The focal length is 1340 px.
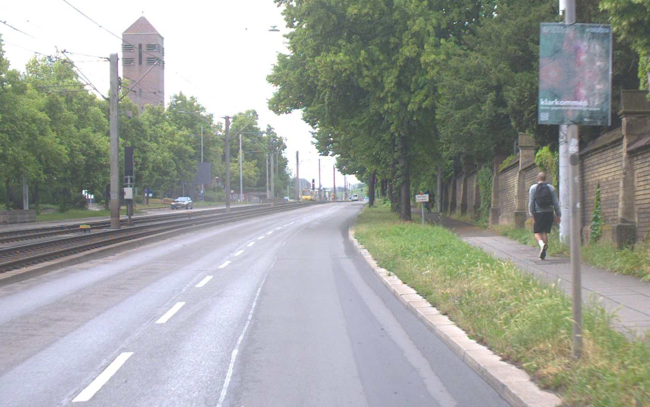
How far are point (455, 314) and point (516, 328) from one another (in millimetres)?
2494

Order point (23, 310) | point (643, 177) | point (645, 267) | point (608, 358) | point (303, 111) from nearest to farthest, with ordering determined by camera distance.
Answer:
point (608, 358) → point (23, 310) → point (645, 267) → point (643, 177) → point (303, 111)

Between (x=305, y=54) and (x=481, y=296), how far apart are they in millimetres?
44498

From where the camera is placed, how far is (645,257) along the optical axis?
21.5 meters

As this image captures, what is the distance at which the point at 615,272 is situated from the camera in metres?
23.8

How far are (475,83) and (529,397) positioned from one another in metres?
40.1

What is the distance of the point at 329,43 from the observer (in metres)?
59.4

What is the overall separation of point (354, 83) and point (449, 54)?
14.6 ft

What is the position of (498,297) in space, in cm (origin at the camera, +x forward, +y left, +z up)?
(1725, -222, -119)

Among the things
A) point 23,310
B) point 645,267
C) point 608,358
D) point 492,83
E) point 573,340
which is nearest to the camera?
point 608,358

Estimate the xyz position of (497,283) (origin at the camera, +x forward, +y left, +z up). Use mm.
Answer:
(17483, -2244, -1029)

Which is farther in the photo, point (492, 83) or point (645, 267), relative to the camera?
point (492, 83)

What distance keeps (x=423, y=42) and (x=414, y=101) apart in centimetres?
246

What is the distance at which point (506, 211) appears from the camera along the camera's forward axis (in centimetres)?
5035

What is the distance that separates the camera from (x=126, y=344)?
14165 mm

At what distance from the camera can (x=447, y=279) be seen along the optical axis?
2058 centimetres

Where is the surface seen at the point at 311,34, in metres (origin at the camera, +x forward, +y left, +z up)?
(60.00, 0.61, 7.48)

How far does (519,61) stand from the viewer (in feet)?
162

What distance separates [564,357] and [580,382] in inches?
46.6

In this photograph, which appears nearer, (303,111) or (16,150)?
(303,111)

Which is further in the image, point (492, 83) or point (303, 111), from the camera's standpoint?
point (303, 111)

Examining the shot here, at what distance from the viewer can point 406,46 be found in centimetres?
5551

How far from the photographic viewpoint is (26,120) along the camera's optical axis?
77.8 metres
